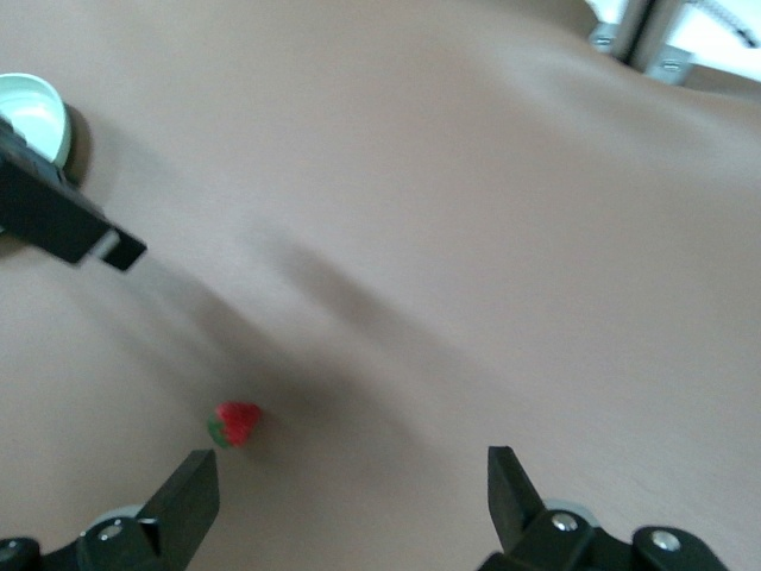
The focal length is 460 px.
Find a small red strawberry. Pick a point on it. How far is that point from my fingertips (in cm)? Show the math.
Where the fingertips would meet: pixel (353, 455), depth ≈ 16.4 cm
Small red strawberry: pixel (233, 419), depth ≈ 31.7 cm
Ahead = object depth − fingertip depth = 31.7 − 16.4 = 15.3 cm
Right of the fingertips ≈ -9.3 cm
Down from the fingertips ≈ 3.2 cm
Distance = √(ahead² + right² + down²) = √(15.3² + (-9.3)² + 3.2²) = 18.2 cm
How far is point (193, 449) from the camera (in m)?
0.336
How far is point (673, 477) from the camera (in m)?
0.280
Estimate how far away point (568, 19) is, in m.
0.402
